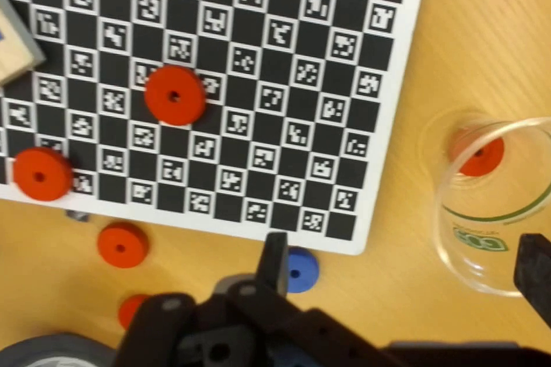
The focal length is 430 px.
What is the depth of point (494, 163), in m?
0.29
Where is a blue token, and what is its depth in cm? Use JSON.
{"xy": [301, 261], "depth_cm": 32.8}
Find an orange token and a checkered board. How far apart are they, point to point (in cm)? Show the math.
Orange token: pixel (42, 169), depth ≈ 27.9 cm
Checkered board: pixel (294, 42), depth ≈ 26.5 cm
Difference across the image ≈ 18.2 cm
Depth difference = 27.9 - 26.5 = 1.4 cm
Total distance = √(difference across the image² + depth difference²) = √(18.2² + 1.4²) = 18.3 cm
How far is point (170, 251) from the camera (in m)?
0.34
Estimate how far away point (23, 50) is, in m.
0.25
